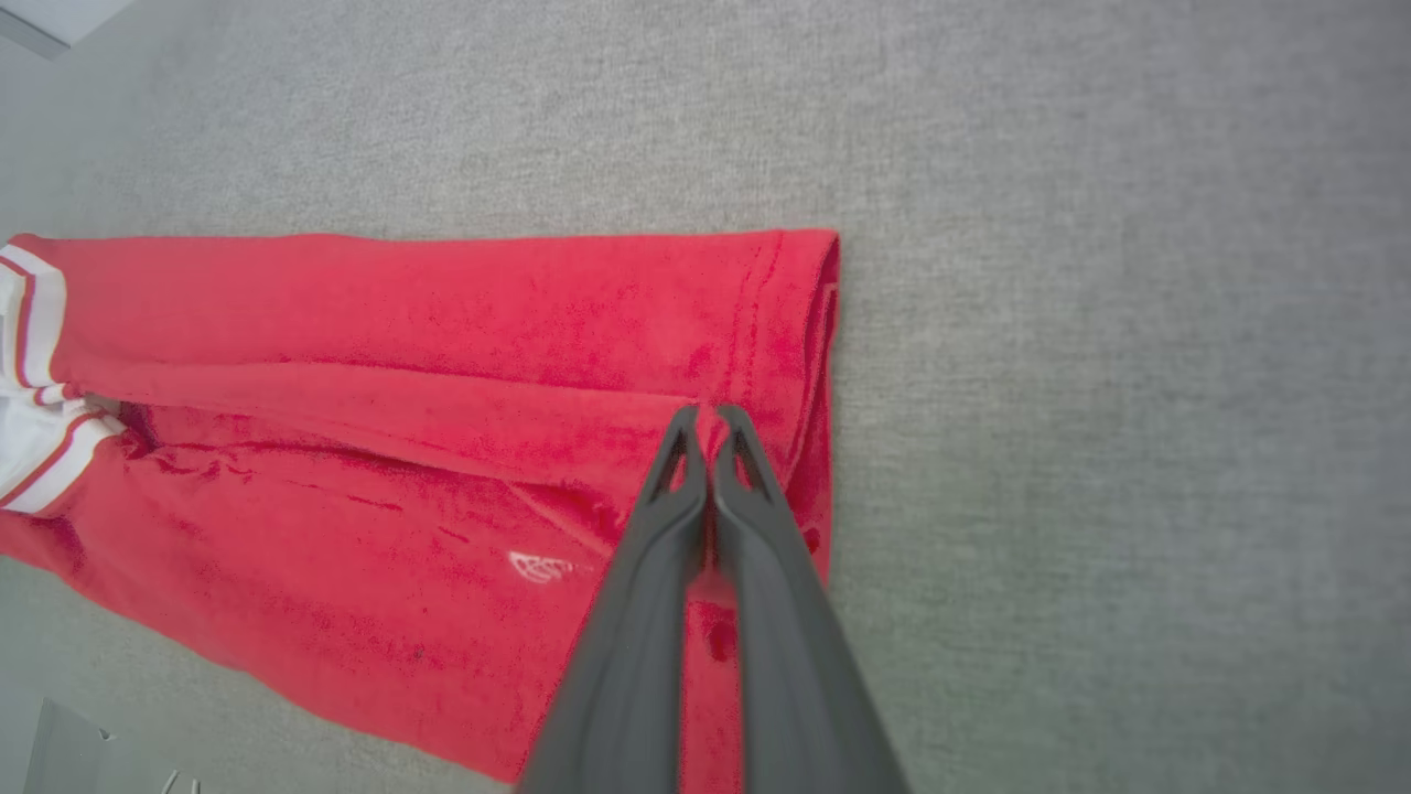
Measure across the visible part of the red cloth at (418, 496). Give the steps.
Physical span: about 15.3 cm
Opposite edges: (417, 243), (420, 747)
Span in the image = sqrt((420 - 417)^2 + (747 - 243)^2) = 504 px
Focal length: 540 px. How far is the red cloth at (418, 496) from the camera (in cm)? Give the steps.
Distance from the camera = focal length * physical span / span in the image = 540 * 15.3 / 504 = 16.4 cm
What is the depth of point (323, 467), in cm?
17.5
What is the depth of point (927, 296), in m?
0.13
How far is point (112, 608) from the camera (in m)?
0.21
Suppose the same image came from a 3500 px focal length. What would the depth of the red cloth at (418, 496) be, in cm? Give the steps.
Distance from the camera = focal length * physical span / span in the image = 3500 * 15.3 / 504 = 106.2 cm
